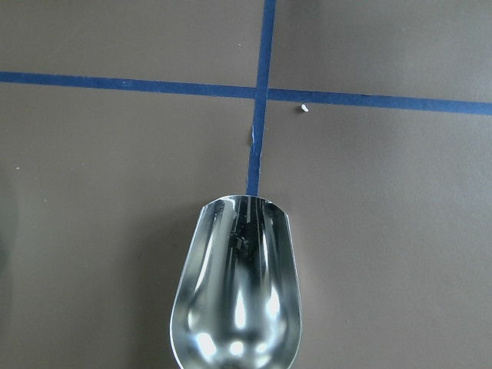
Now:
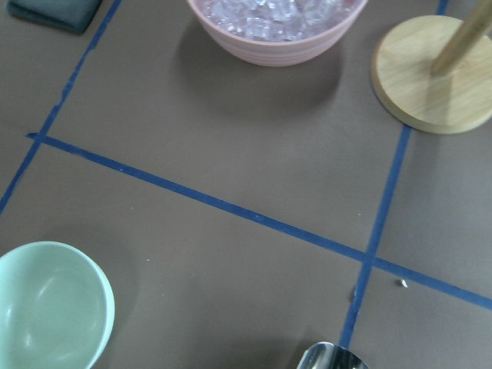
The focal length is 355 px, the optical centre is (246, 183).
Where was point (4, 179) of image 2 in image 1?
out of view
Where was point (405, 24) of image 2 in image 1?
out of view
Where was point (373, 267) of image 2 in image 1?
[267, 101]
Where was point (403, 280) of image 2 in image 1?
[303, 105]
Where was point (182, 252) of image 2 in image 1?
[52, 148]
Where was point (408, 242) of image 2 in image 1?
[302, 61]
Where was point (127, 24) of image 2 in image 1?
out of view
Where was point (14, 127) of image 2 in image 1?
out of view
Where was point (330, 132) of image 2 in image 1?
out of view
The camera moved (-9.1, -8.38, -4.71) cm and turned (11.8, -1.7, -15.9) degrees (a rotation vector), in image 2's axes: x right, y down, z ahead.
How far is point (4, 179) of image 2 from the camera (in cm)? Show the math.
Same point in image 1: out of view, so can't triangulate
Depth ≈ 41.2 cm
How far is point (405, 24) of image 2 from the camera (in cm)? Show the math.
Same point in image 1: out of view, so can't triangulate
Depth ≈ 42.2 cm
